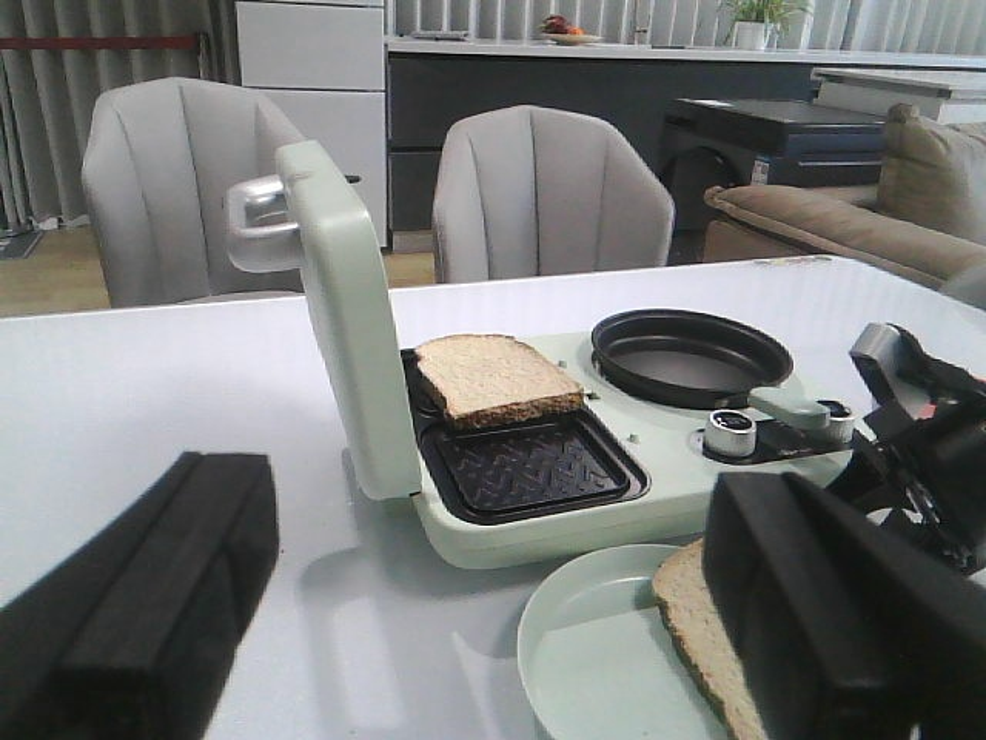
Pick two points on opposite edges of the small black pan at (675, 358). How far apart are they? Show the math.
Real span ≈ 16.7 cm
Opposite edges: (595, 359), (791, 359)
Span in pixels = 791 - 595 = 196 px
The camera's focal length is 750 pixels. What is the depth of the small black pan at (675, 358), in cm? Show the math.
Depth = focal length * real span / span in pixels = 750 * 16.7 / 196 = 63.9 cm
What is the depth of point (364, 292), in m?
0.353
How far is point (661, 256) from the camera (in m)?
1.452
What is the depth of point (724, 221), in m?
1.958
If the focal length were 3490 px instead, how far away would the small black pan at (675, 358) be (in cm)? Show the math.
Depth = focal length * real span / span in pixels = 3490 * 16.7 / 196 = 297.4 cm
